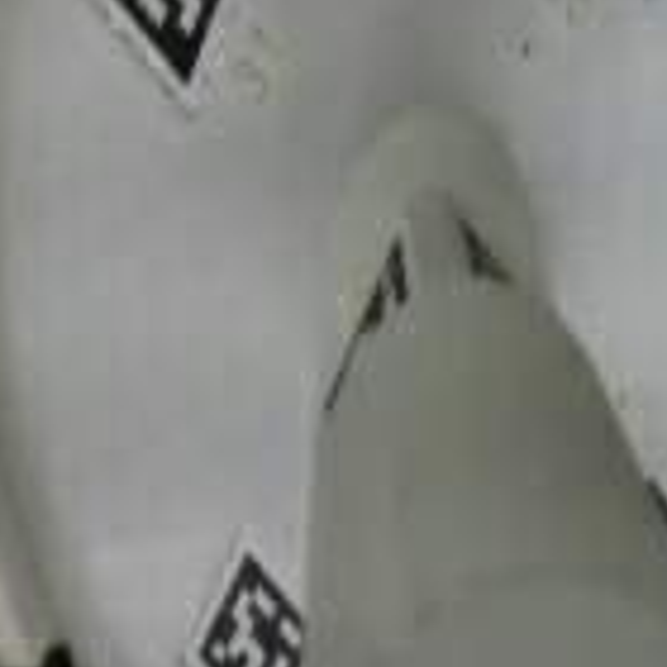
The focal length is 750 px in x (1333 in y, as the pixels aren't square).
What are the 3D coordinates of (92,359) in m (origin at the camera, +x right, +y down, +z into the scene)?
(-0.053, 0.003, 0.166)

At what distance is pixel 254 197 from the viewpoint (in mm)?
156

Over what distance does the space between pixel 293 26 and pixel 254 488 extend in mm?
59

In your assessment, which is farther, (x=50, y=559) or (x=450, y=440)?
(x=50, y=559)

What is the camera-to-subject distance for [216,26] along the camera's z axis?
0.149 metres

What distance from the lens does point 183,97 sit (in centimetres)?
15.2

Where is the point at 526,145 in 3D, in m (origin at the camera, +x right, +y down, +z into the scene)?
(0.039, -0.021, 0.151)

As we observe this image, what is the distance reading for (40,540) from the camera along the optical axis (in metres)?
0.175

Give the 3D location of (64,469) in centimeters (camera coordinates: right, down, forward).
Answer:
(-6.1, 1.7, 17.2)

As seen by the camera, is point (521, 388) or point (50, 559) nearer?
point (521, 388)

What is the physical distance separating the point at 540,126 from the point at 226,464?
79mm

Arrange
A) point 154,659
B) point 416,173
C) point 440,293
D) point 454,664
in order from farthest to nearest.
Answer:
point 154,659 > point 416,173 > point 440,293 > point 454,664

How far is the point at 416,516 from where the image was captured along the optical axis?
6.9cm

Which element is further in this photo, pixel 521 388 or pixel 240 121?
pixel 240 121

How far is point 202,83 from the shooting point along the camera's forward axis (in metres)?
0.152

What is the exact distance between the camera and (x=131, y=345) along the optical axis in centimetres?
16.5

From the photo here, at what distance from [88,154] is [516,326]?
101 millimetres

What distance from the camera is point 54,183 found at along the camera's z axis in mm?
157

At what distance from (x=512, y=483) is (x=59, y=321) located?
0.401 ft

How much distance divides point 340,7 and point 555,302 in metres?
0.056

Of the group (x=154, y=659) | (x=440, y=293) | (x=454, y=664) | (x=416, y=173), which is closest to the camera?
(x=454, y=664)

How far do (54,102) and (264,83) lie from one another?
0.140 feet

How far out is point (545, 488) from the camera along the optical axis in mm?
68
